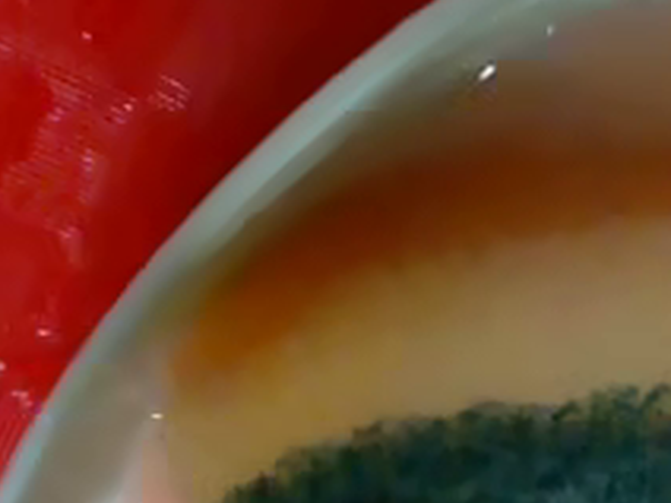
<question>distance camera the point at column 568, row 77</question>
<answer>81 millimetres.</answer>
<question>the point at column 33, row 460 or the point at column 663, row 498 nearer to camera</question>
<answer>The point at column 663, row 498.</answer>
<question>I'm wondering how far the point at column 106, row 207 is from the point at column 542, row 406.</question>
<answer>37 millimetres.</answer>
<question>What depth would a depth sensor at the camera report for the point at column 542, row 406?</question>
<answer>71 millimetres.</answer>
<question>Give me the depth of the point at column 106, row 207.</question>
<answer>85 millimetres.</answer>
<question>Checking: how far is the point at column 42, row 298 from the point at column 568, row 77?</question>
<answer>45 millimetres.</answer>
